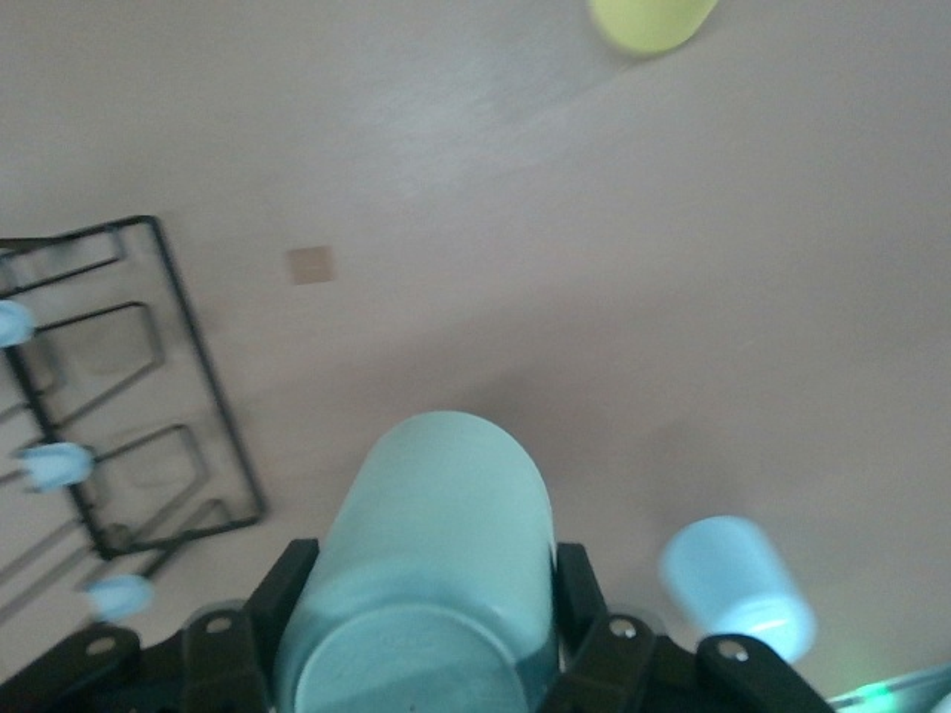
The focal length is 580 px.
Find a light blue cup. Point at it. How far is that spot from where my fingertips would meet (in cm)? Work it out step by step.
Where the fingertips would meet: pixel (441, 568), depth ≈ 16.4 cm
Light blue cup: pixel (424, 609), depth ≈ 11.0 cm
Ahead = object depth - fingertip depth = 11.0 - 16.4 = -5.4 cm
Right of the fingertips ≈ 0.0 cm
Down from the fingertips ≈ -1.2 cm
Total distance = √(ahead² + right² + down²) = √((-5.4)² + 0.0² + (-1.2)²) = 5.5 cm
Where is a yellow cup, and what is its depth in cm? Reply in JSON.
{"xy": [639, 25], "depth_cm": 32.6}
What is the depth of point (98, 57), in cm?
35.7
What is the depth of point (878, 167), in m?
0.367
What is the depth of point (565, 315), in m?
0.392
